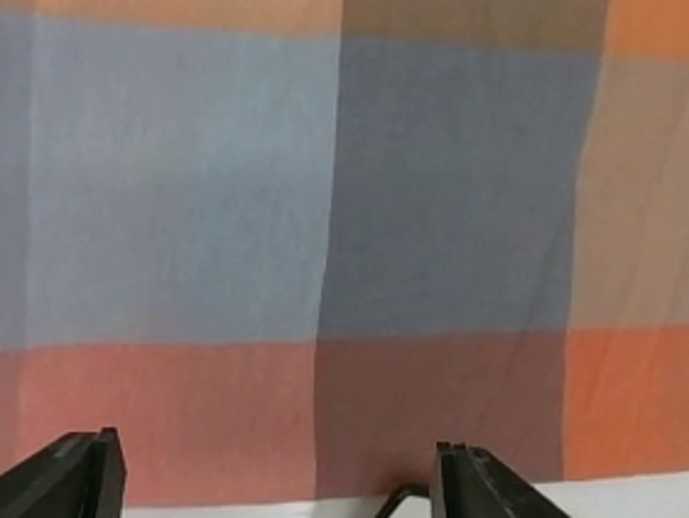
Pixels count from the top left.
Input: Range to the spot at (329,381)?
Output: 34.4 cm
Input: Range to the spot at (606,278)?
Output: 37.8 cm
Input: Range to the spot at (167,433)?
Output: 32.4 cm
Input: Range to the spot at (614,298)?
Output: 38.1 cm
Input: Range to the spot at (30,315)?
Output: 30.0 cm
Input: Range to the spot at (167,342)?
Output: 31.9 cm
